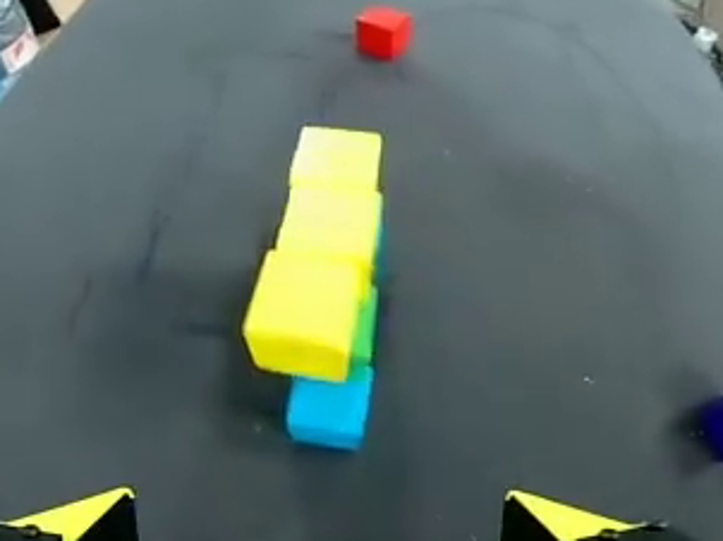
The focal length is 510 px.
[request] gripper aperture needed for the yellow cube at pixel (x=307, y=298) (inches)?
[reply] 1.3 inches
[request] Please estimate how far the blue cube at pixel (x=329, y=412) lies from the yellow cube at pixel (x=307, y=298). (in inches)
[reply] 2.5 inches
